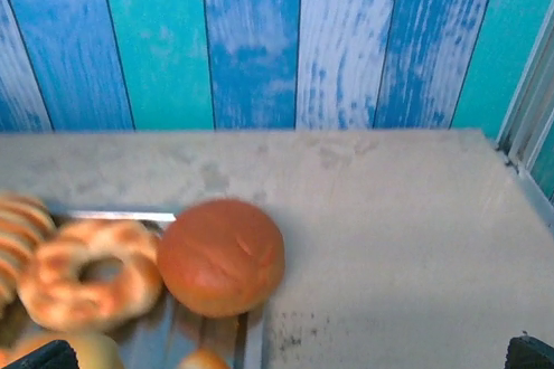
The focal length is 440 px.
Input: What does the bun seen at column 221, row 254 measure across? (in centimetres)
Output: 8.8 centimeters
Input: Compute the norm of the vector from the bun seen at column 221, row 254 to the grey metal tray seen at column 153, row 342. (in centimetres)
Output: 8.0 centimeters
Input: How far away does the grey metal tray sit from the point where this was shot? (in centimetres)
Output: 30.3 centimeters
